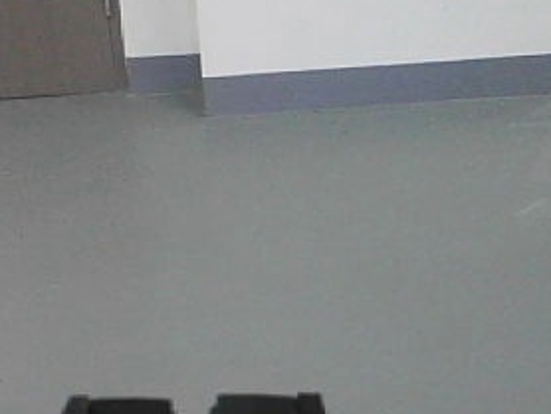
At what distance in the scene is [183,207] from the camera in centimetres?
209.0

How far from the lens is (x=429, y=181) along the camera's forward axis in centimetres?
214.8

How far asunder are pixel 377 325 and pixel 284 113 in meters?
0.99

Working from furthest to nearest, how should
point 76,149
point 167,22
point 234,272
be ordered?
1. point 167,22
2. point 76,149
3. point 234,272

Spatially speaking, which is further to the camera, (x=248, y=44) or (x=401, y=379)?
(x=248, y=44)

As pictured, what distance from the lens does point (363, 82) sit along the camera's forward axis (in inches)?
99.69

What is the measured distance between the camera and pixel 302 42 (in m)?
2.48

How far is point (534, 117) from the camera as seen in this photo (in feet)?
7.93

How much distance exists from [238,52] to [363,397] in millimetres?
1223

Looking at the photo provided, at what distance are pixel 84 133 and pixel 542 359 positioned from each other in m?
1.36

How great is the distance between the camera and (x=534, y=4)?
2.46 m

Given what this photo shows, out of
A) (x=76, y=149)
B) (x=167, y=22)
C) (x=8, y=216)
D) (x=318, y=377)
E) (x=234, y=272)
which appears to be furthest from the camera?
(x=167, y=22)

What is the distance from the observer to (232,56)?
249.1 centimetres

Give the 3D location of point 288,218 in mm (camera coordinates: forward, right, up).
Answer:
(2019, 26, -25)

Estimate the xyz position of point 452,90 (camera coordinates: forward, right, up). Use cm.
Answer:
(254.9, 45.1, 29.9)

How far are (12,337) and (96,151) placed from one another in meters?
0.79

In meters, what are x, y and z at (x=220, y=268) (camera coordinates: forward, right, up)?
(1.859, -0.104, -0.117)

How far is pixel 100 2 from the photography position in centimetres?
264.7

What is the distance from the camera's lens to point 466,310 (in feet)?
5.57

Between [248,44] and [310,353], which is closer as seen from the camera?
[310,353]

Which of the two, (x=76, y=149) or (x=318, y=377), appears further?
(x=76, y=149)

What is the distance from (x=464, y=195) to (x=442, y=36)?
0.57 meters

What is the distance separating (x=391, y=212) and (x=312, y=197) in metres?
0.18
